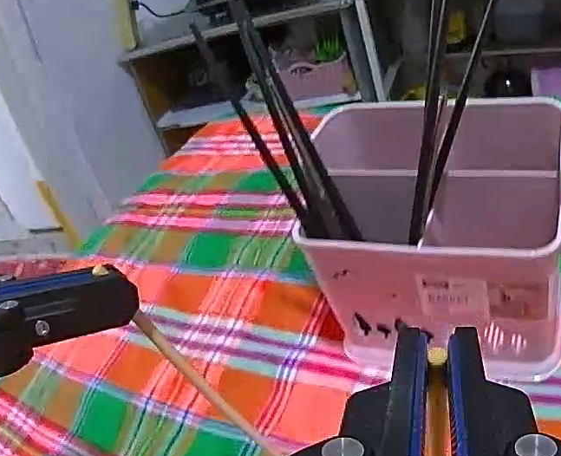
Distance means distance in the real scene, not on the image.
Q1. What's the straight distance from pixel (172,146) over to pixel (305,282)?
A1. 142.5 centimeters

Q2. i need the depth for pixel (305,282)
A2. 42.6 centimeters

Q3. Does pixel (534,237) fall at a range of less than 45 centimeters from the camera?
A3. Yes

